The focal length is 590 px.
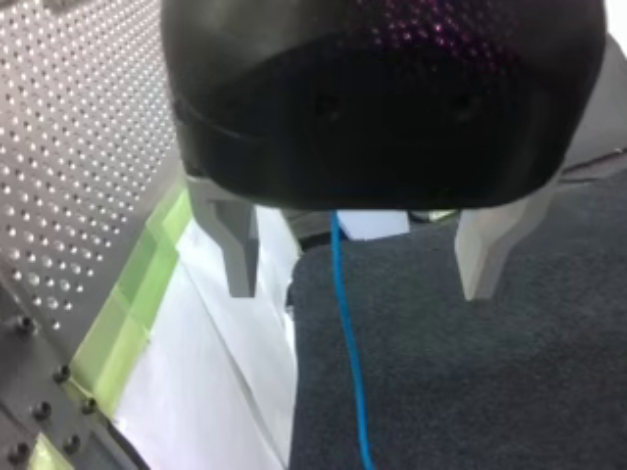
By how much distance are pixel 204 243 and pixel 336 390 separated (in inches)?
12.03

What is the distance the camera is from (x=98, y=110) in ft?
1.70

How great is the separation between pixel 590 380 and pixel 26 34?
66.5 centimetres

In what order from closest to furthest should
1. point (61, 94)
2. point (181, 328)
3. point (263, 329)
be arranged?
point (61, 94) < point (181, 328) < point (263, 329)

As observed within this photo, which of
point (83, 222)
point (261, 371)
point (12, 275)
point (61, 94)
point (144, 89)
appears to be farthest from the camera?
point (261, 371)

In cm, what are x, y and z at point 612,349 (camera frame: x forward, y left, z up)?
(71.5, -36.0, -13.8)

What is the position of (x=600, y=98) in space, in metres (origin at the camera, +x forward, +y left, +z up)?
(1.403, -0.670, 0.317)

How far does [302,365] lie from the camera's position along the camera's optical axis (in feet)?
2.88

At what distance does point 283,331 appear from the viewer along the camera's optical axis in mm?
868

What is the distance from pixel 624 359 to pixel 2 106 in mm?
682

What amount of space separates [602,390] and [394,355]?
268mm

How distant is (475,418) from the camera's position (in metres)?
0.70

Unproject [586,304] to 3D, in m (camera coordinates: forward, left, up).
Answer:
(0.785, -0.361, -0.092)

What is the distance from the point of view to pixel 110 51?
1.894 feet

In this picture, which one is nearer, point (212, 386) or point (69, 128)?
point (69, 128)

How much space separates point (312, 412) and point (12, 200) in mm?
523

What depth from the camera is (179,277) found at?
55.9 cm

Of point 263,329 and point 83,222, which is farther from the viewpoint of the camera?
point 263,329

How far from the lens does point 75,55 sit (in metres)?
0.51

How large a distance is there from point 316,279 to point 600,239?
0.43 m

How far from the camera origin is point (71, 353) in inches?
14.84

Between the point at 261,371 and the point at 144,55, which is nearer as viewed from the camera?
the point at 144,55

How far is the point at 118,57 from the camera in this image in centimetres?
59.0
